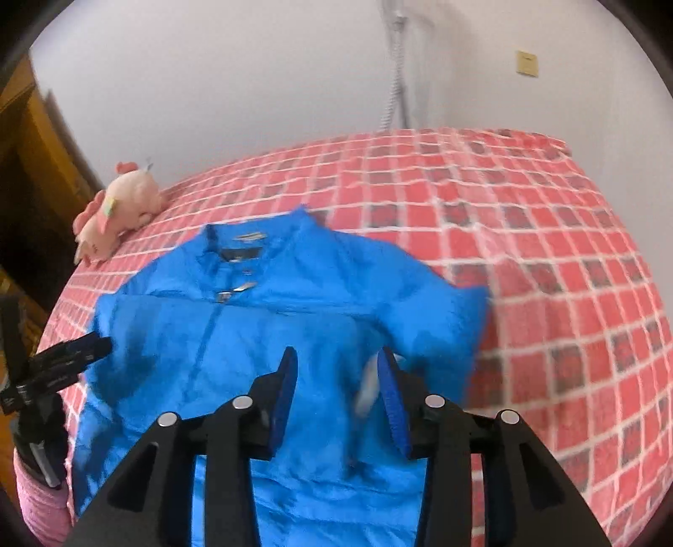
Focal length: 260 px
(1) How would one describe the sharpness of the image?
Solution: The image is somewhat soft, with fine details appearing blurred.
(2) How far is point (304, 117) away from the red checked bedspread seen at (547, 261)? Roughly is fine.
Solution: ~885 mm
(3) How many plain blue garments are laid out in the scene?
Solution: One garment.
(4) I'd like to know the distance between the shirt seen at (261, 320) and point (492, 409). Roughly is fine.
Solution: ~203 mm
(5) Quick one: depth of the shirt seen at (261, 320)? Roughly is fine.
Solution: ~209 mm
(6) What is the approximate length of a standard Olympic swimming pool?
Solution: A standard Olympic swimming pool is 50 metres long.
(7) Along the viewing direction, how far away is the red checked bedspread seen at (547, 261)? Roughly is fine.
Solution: ~216 mm
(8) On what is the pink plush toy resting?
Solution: The pink plush toy is resting on the checked cloth, near its edge.
